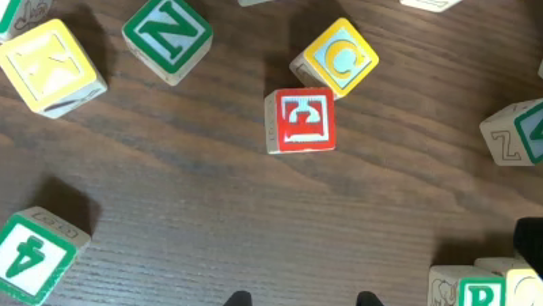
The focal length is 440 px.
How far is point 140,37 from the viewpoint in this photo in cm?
19.8

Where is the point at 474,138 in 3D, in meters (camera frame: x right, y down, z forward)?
(0.125, -0.009, 0.264)

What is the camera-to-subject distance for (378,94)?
0.828ft

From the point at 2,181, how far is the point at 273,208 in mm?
131

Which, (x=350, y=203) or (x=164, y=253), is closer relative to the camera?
(x=164, y=253)

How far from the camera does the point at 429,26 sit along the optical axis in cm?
26.0

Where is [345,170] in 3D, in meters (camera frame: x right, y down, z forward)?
(0.042, 0.010, 0.247)

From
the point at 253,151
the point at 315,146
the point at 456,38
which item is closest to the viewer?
the point at 315,146

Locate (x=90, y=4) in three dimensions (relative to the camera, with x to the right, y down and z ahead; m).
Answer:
(-0.089, -0.073, 0.223)

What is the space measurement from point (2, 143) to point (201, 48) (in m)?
0.104

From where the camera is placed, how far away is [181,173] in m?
0.230

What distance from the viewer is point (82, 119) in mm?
221

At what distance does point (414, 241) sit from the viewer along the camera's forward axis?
255mm

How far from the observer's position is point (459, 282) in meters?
0.226

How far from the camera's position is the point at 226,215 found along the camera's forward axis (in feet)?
0.767

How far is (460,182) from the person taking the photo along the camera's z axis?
0.261 metres

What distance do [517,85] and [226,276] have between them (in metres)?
0.214

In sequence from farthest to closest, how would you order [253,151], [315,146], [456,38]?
[456,38]
[253,151]
[315,146]

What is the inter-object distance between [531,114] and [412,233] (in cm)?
9.5

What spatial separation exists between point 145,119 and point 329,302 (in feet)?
0.458

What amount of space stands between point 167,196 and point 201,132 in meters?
0.037

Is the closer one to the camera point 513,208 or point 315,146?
point 315,146
